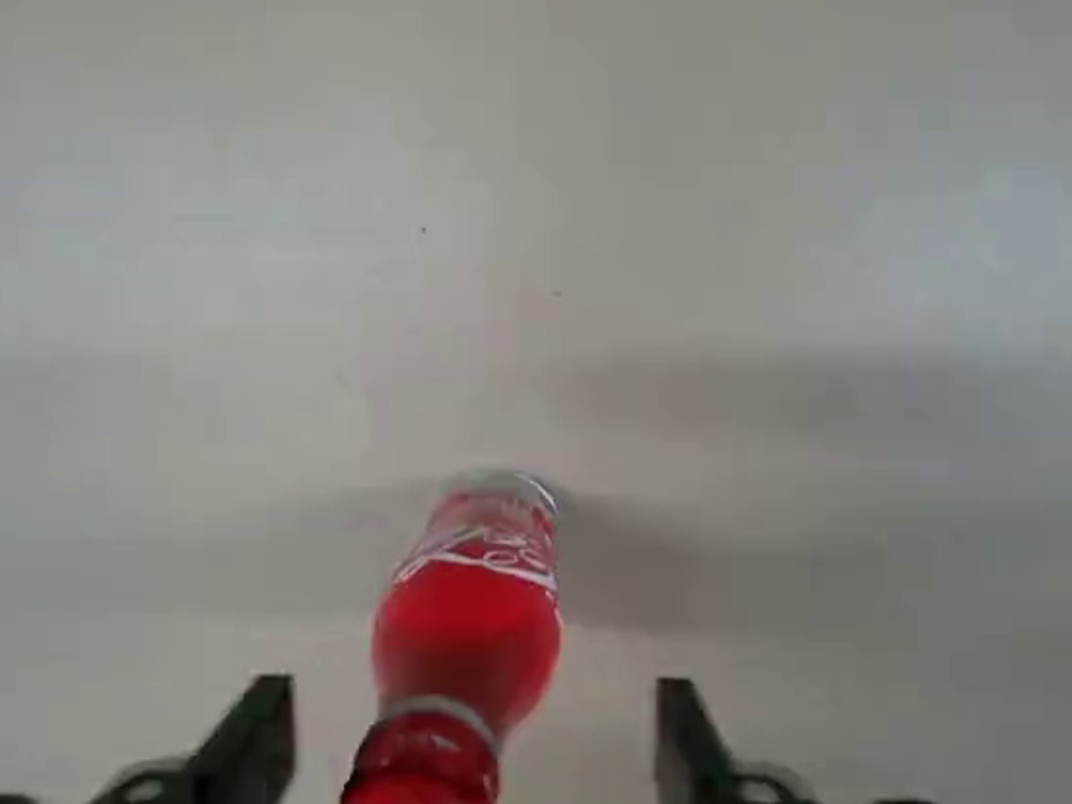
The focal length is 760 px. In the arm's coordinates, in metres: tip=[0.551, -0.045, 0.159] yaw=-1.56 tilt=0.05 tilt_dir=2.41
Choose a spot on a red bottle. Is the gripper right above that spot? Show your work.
Red bottle: pixel (469, 628)
Going straight down, the gripper lands at: (478, 699)
Gap right in the image ≈ -0.004 m
Gap up in the image ≈ 0.005 m
Image right, in the arm's axes = (cos(yaw), sin(yaw)) = (cos(-1.56), sin(-1.56)) = (0.011, -1.000)
Image up, in the arm's axes = (-sin(yaw), cos(yaw)) = (1.000, 0.011)
Move = gap right * image right + gap up * image up = -0.004 * (0.011, -1.000) + 0.005 * (1.000, 0.011) = (0.005, 0.004) m
New position = tip + move = (0.551, -0.045) + (0.005, 0.004) = (0.556, -0.041) m
Length of the move = sqrt(0.005^2 + 0.004^2) = 0.006 m
Lined up (within 0.02 m)? 0.006 < 0.02, so yes
